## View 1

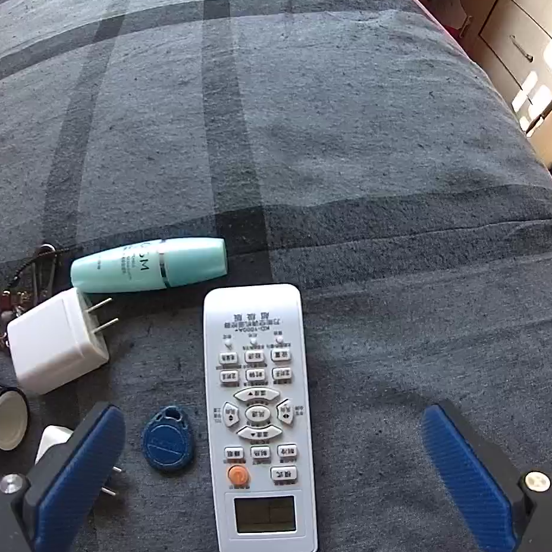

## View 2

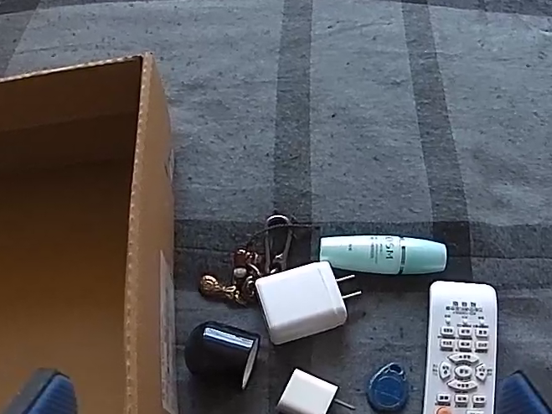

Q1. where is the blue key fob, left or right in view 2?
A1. right

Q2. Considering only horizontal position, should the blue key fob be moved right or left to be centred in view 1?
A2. right

